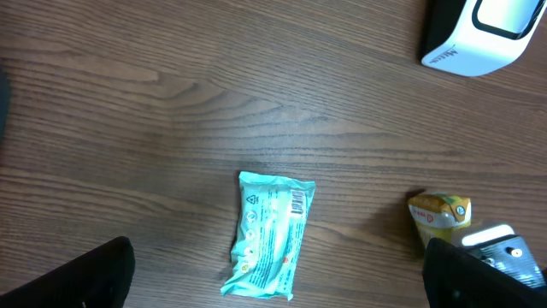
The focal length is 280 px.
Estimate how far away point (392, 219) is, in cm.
33.8
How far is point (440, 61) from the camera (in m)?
0.319
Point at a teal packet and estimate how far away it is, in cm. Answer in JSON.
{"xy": [276, 196], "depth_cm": 28.7}
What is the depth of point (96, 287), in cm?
7.7
